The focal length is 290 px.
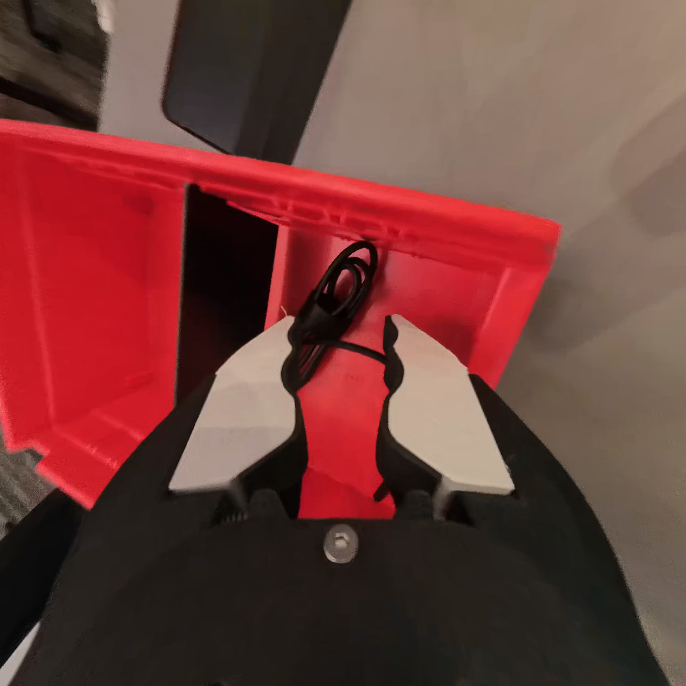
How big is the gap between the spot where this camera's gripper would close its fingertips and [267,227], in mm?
87

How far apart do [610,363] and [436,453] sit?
0.148 metres

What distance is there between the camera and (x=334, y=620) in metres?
0.041

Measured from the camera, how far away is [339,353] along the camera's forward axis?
20.7 cm

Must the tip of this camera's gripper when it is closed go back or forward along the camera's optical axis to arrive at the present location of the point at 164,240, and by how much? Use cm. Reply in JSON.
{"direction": "forward", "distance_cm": 9.8}

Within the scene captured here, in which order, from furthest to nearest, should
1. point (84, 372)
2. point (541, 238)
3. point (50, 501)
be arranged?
point (50, 501) → point (84, 372) → point (541, 238)

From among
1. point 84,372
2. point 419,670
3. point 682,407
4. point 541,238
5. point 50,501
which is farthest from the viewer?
point 50,501

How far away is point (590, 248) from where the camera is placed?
144 mm

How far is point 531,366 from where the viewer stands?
0.167m

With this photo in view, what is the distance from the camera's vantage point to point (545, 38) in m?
0.132

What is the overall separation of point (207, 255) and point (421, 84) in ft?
0.477

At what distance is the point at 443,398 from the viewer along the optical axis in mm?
82

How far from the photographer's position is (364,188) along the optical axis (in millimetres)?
79

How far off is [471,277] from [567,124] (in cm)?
7.9

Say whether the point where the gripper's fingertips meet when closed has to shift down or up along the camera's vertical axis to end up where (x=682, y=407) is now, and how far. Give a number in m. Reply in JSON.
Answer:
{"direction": "down", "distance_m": 0.043}

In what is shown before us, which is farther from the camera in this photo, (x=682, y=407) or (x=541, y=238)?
(x=682, y=407)

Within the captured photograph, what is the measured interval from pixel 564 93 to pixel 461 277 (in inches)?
3.62

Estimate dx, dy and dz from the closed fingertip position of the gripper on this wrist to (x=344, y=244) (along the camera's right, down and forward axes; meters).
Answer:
(0.001, -0.052, 0.043)

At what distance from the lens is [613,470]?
0.538ft

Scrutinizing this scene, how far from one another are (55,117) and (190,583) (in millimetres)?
2011

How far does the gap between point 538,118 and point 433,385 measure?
14.9 cm

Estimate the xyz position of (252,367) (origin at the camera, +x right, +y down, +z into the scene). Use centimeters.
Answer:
(-3.0, 0.8, 9.4)

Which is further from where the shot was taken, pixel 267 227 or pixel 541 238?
pixel 267 227

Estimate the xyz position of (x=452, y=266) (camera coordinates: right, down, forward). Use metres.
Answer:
(0.063, -0.045, 0.167)

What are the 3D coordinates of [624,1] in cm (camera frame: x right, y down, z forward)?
(11.8, -14.3, 12.1)

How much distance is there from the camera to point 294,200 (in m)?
0.106

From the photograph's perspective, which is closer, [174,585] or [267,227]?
[174,585]
